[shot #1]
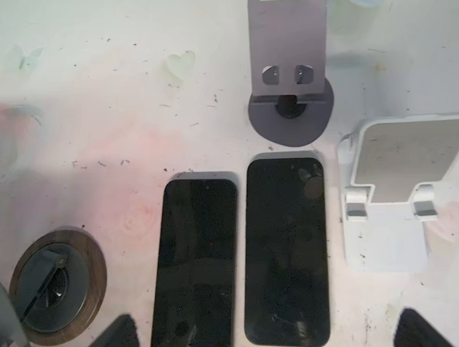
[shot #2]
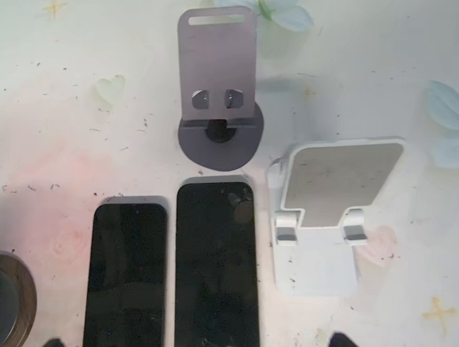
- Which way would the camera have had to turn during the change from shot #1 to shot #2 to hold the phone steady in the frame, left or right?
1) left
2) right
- 1
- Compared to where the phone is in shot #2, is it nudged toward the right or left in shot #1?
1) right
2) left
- 1
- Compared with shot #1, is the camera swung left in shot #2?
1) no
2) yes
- 1
